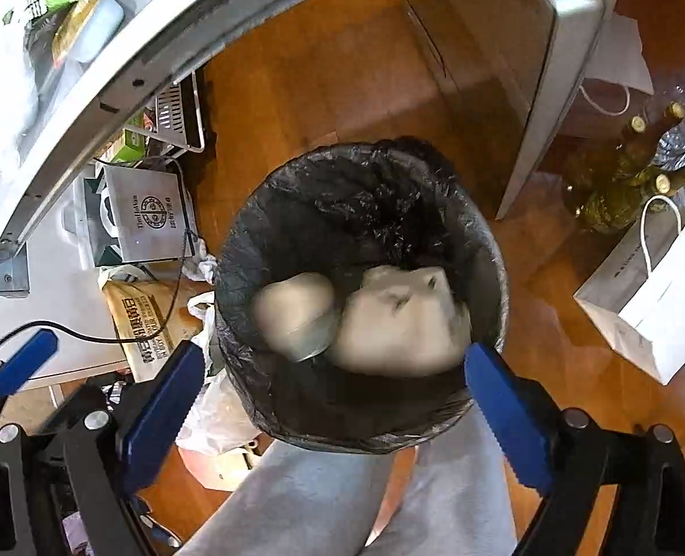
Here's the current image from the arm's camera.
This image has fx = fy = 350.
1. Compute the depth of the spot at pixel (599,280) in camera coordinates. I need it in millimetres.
558
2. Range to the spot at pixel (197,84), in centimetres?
94.1
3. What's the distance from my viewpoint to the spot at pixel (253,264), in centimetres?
37.0
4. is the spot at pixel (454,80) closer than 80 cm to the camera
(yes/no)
Yes.
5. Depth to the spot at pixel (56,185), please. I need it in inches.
5.0
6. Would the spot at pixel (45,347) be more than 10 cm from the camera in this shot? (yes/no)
Yes.
